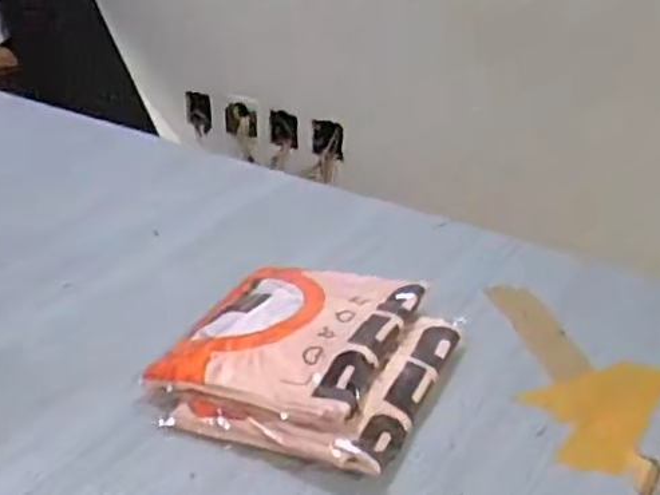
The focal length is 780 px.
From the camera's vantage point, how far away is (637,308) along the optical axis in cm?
83.4

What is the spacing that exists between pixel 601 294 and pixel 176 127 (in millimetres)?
1601

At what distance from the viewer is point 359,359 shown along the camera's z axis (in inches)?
25.98

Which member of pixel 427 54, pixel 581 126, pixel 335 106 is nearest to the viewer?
pixel 581 126

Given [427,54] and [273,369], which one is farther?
[427,54]

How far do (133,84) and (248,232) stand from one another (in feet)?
4.252

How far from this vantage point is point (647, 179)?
81.5 centimetres

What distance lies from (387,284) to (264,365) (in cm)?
19.0

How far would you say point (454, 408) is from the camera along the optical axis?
2.176ft

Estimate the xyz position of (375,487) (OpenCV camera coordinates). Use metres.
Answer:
(0.034, 0.180, 0.580)

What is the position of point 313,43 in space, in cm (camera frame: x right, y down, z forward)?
(-4.1, -51.3, 194.9)

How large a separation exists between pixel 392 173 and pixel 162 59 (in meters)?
0.721

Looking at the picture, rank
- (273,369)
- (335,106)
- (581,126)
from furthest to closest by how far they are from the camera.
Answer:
1. (335,106)
2. (581,126)
3. (273,369)

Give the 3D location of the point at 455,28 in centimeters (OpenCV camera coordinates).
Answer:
(28.0, -48.8, 173.2)

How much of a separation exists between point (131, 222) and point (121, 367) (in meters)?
0.291

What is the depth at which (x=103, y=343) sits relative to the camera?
28.73 inches

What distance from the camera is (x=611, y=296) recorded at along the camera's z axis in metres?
0.864

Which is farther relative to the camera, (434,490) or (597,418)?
(597,418)

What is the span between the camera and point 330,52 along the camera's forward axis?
1940 mm

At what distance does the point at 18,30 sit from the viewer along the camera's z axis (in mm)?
2081

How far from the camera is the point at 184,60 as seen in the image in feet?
6.942

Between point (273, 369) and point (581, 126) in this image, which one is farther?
point (581, 126)

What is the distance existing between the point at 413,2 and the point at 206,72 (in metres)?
0.629
